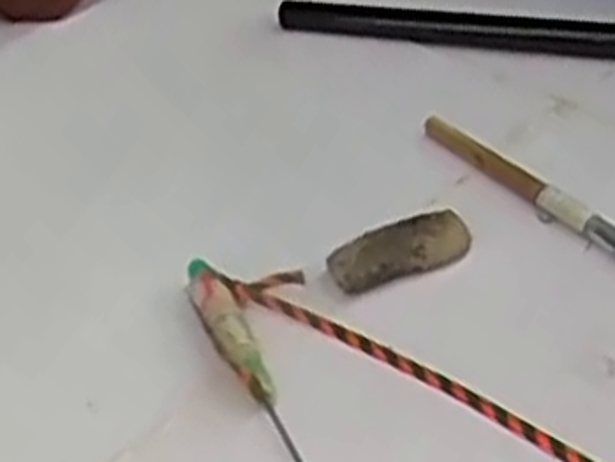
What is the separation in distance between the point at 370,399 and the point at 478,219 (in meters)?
0.093

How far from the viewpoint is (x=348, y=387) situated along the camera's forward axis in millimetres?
402

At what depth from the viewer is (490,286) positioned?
1.393 ft

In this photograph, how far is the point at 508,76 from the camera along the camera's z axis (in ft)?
1.700

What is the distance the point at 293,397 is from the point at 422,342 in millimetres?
47

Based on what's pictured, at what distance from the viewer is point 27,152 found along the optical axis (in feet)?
1.806

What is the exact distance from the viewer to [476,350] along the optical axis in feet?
1.316

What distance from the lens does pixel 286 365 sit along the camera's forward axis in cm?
41.1

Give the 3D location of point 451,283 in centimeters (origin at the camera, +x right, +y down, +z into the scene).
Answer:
(5.1, 1.8, 43.1)

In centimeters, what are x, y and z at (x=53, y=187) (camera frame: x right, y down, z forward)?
(-10.3, -1.7, 52.7)

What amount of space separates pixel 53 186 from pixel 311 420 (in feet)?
0.622

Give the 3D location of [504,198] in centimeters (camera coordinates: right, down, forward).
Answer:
(7.6, -1.3, 46.7)

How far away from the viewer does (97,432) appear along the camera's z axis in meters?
0.401

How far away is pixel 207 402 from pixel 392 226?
0.097m

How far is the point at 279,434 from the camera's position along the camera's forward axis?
389 mm

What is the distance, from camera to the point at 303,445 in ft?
1.267
